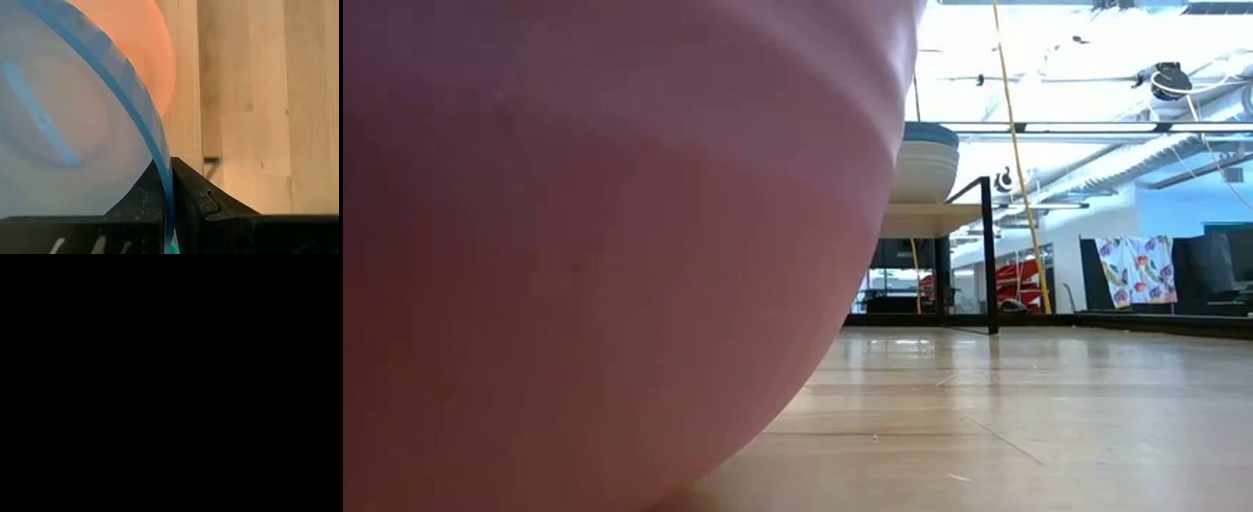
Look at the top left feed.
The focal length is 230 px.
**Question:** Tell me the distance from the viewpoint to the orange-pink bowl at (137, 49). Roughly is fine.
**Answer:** 0.25 m

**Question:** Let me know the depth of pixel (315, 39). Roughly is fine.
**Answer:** 0.33 m

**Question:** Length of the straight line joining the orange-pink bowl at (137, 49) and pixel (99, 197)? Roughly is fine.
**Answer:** 0.17 m

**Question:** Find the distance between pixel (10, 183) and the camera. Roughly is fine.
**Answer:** 0.14 m

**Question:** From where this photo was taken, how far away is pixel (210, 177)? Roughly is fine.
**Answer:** 0.38 m

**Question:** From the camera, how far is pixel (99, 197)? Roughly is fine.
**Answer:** 0.14 m

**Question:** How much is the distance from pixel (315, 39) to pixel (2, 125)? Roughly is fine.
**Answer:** 0.38 m

